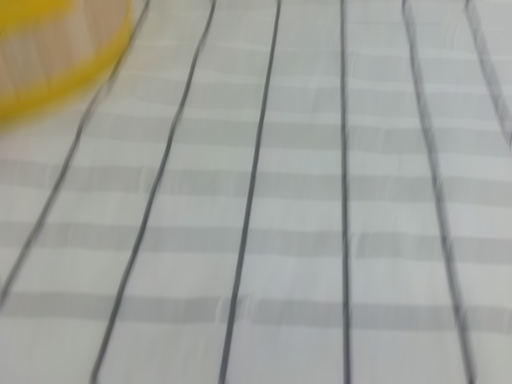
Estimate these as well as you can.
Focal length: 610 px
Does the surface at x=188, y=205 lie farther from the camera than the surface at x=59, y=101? no
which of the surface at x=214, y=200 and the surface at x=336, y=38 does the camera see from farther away the surface at x=336, y=38
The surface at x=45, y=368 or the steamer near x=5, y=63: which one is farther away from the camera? the steamer near x=5, y=63
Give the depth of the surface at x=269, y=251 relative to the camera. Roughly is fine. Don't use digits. two hundred eighty-two millimetres
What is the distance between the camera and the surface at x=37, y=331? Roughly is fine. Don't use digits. two hundred fifty-eight millimetres
